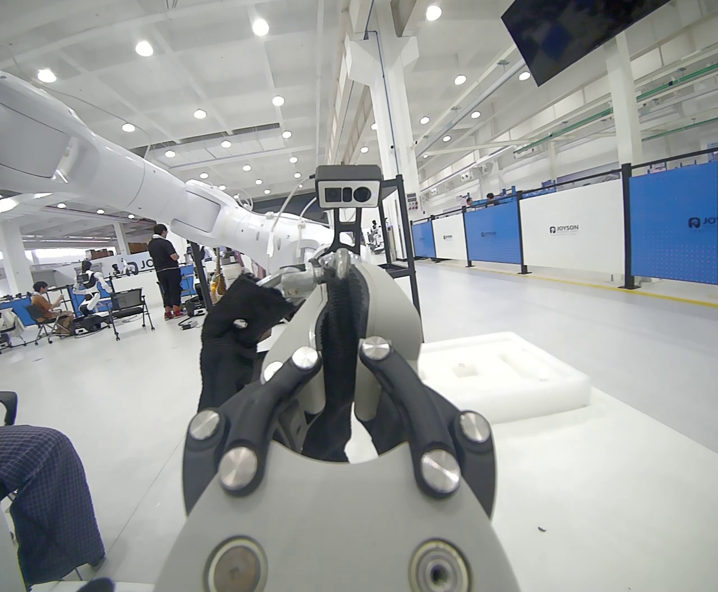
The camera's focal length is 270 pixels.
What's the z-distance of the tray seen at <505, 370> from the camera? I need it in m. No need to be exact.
0.4 meters.
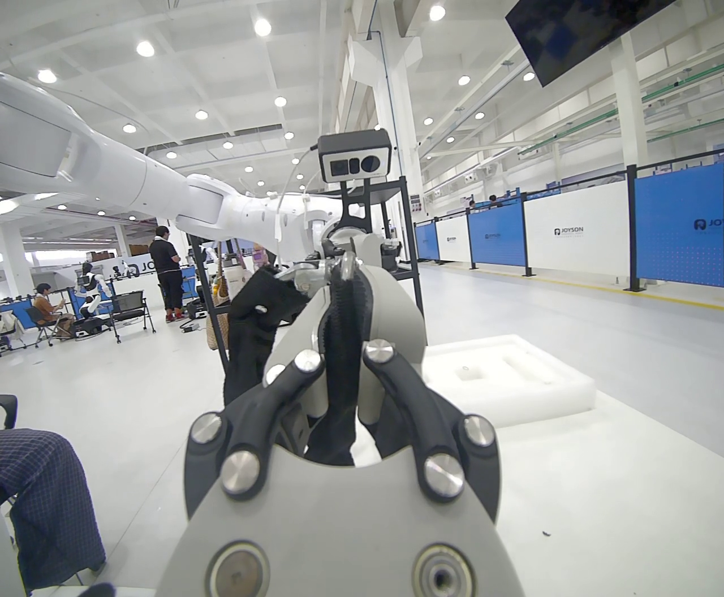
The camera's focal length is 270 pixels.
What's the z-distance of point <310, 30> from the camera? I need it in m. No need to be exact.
3.4 meters.
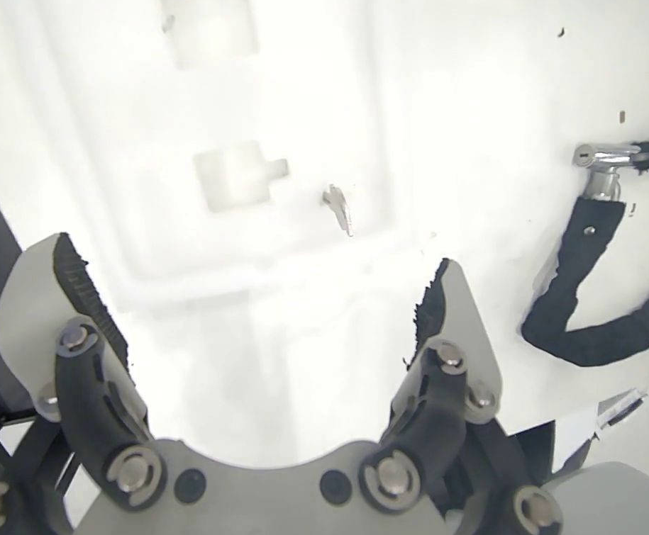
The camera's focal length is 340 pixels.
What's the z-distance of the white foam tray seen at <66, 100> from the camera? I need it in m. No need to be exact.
0.2 meters.
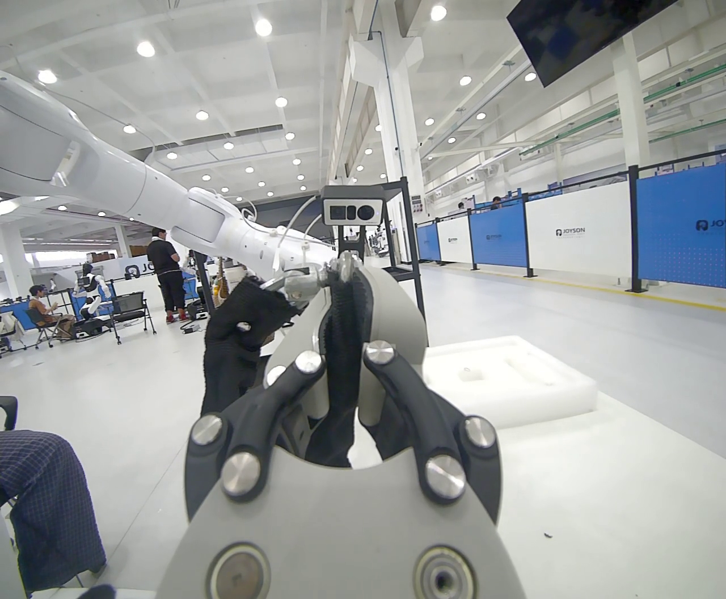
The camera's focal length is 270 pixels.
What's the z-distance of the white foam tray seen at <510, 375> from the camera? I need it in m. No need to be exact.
0.4 meters.
